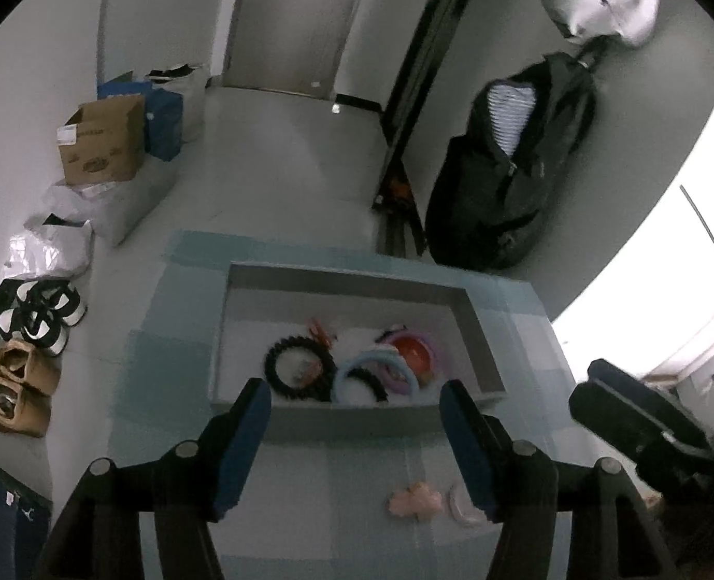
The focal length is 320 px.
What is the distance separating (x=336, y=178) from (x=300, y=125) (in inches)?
23.73

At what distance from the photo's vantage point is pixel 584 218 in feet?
1.358

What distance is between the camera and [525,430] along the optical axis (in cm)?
23.8

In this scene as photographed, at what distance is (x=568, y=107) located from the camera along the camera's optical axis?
0.356 metres

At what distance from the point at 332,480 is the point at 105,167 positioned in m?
1.016

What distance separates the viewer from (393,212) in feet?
3.860

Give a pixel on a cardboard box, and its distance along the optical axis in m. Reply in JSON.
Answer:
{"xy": [102, 140], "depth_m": 0.616}

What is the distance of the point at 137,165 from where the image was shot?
2.540ft

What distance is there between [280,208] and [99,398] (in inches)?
31.97

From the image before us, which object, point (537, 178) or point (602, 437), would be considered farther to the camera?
point (537, 178)

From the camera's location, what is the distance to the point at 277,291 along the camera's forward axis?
8.65 inches

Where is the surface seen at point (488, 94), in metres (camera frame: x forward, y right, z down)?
(0.362, 0.184, -0.277)

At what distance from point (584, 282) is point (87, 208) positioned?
1.189 metres

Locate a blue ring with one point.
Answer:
[341, 374]

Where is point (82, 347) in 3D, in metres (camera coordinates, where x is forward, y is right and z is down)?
(0.526, -0.634, 0.122)

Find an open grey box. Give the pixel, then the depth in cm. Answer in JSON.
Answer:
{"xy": [349, 415], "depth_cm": 16.0}

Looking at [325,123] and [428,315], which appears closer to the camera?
[428,315]

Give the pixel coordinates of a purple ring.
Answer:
(405,385)

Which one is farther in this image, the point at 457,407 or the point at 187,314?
the point at 187,314

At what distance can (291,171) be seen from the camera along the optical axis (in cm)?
124.2

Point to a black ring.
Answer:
[271, 363]

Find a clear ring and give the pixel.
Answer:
(460, 512)

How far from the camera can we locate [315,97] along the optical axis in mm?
2080
